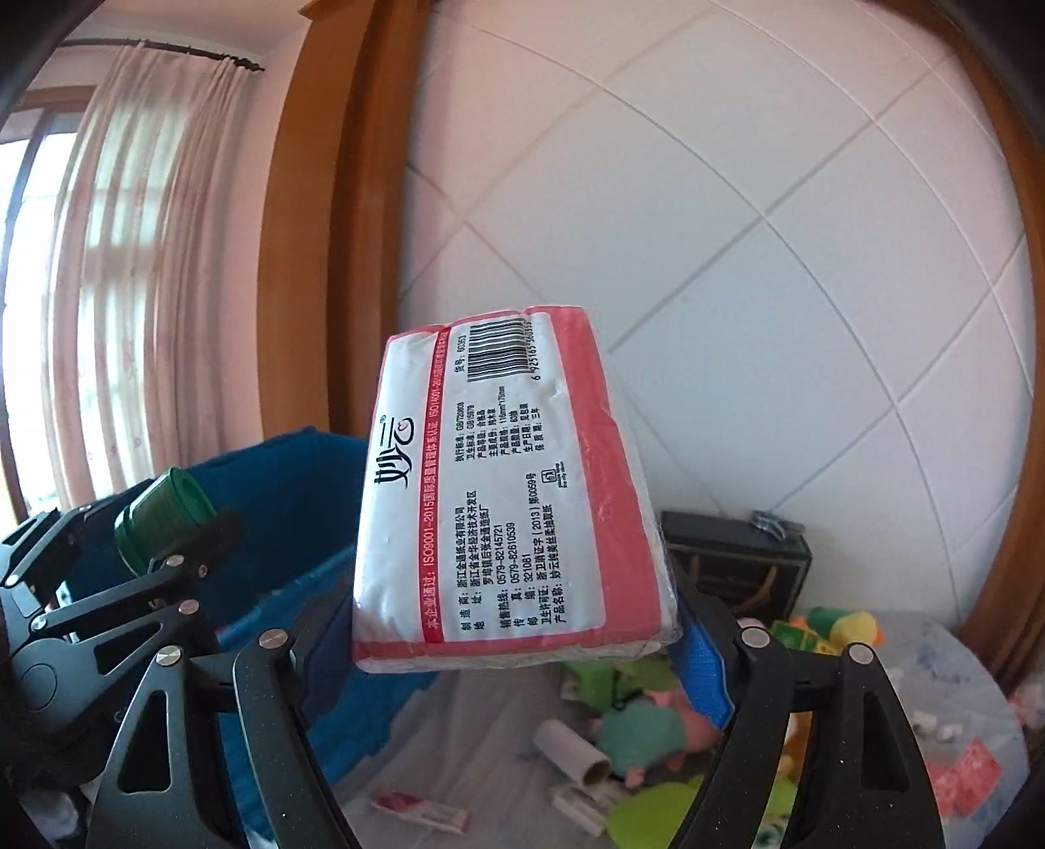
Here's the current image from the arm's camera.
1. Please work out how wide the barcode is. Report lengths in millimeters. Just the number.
20
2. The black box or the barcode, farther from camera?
black box
